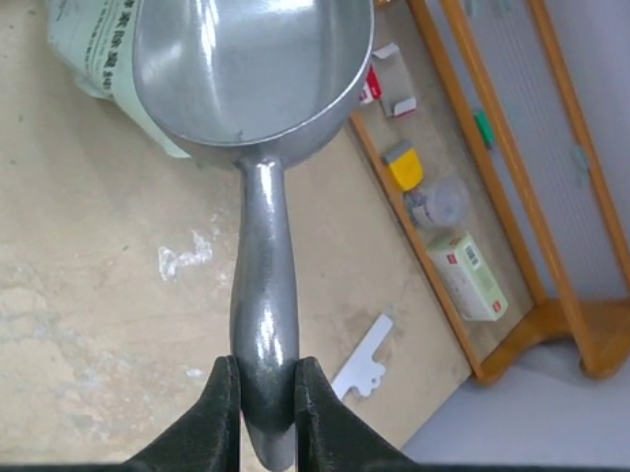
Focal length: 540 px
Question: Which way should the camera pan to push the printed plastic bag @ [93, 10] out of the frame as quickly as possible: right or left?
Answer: Right.

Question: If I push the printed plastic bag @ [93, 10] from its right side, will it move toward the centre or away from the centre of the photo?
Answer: Away from the centre.

